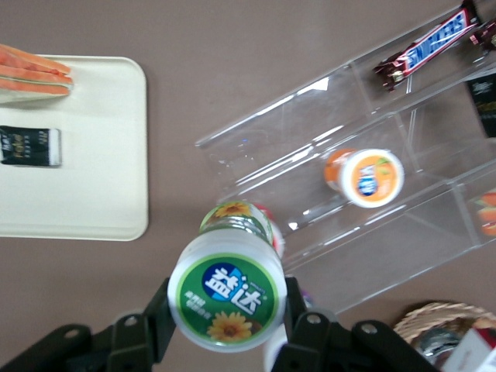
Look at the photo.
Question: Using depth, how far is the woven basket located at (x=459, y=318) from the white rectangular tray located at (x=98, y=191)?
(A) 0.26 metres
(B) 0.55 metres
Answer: (B) 0.55 metres

